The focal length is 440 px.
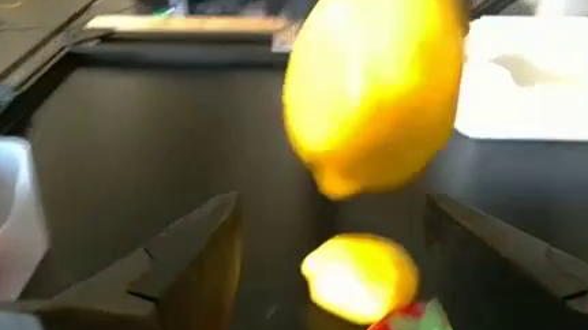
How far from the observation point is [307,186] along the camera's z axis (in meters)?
0.397

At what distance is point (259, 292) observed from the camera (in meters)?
0.307

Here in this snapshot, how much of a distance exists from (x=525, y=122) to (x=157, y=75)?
435 mm

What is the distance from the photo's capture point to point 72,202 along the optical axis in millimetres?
378

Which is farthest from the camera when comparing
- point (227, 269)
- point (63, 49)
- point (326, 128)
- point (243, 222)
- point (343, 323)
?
point (63, 49)

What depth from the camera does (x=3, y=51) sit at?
9.055 ft

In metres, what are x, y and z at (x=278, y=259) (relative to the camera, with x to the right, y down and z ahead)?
(-0.011, 0.069, 0.330)

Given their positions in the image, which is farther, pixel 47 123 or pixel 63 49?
pixel 63 49

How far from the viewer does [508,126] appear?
441mm

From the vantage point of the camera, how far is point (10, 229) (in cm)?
28.3

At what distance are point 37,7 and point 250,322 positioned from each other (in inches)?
154.43

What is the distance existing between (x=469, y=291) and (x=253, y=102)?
446 millimetres

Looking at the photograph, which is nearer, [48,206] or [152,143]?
[48,206]

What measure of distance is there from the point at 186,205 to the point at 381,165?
0.928 feet

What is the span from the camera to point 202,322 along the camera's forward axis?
77 millimetres

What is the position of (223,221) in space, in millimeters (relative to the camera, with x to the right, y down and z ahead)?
(-14, 11, 86)

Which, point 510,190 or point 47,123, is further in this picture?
point 47,123

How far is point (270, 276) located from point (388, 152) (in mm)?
221

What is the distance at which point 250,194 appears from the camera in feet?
1.273

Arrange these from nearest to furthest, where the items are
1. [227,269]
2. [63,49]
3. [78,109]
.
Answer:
[227,269] → [78,109] → [63,49]

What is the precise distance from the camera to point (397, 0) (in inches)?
4.25

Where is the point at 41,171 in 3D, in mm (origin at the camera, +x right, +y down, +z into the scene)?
(-235, 6, 413)

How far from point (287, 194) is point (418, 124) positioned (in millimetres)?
280
